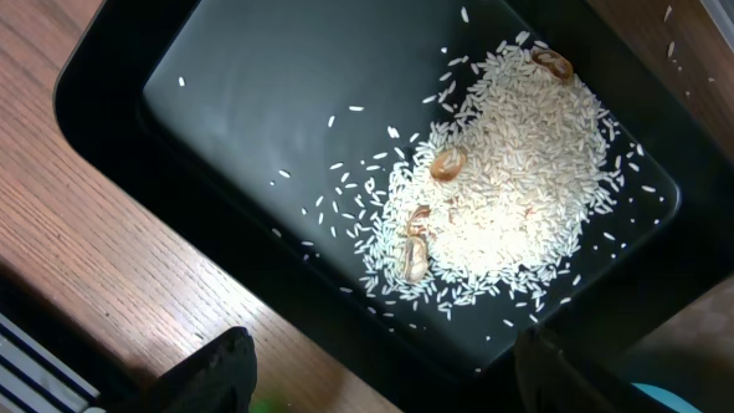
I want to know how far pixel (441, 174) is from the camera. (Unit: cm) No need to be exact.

20

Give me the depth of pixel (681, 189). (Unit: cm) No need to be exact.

19

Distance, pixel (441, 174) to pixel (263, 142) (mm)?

93

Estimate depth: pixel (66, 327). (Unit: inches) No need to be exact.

10

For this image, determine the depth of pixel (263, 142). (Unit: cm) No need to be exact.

21

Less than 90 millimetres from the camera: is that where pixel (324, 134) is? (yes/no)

no

